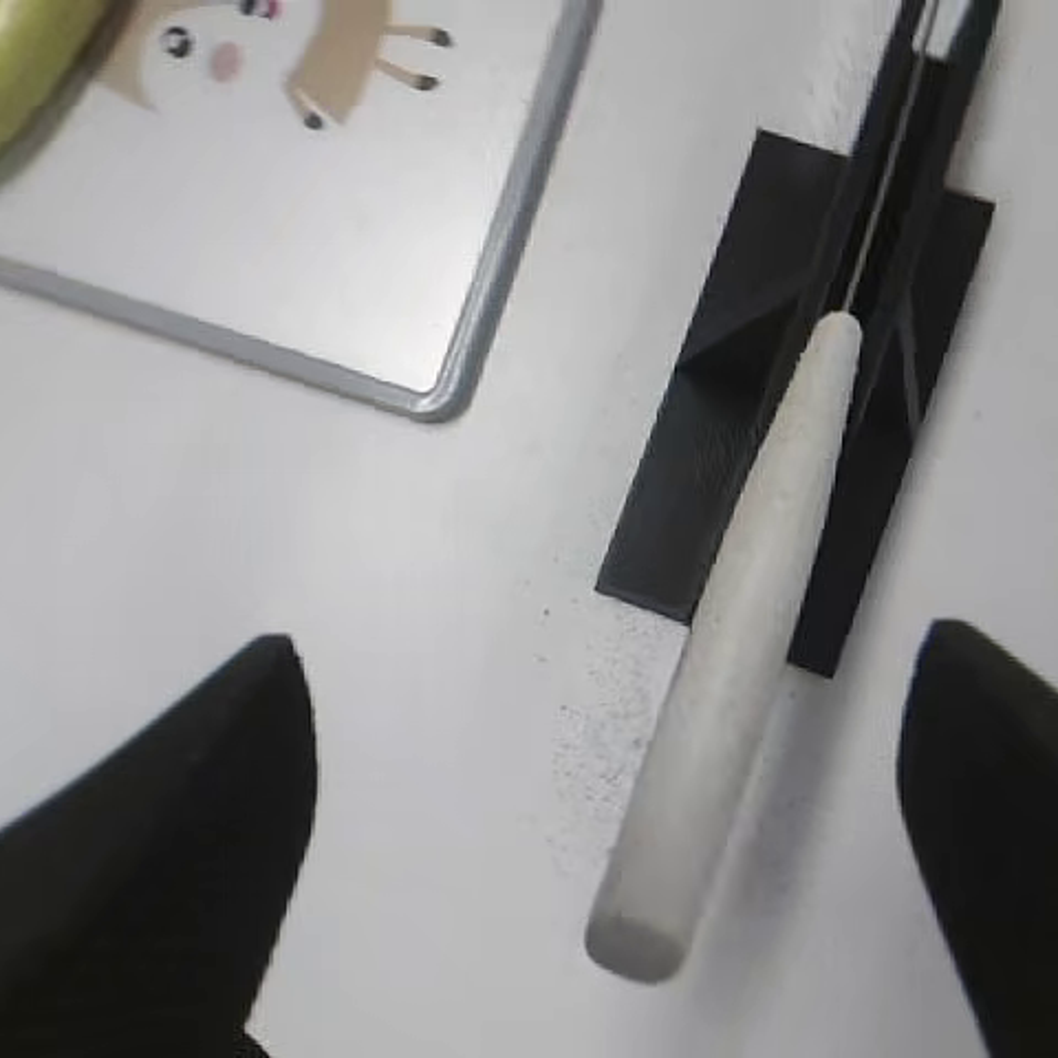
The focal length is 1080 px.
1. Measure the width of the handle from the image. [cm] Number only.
1.8
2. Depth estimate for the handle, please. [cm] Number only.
19.4
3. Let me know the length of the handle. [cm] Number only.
13.0
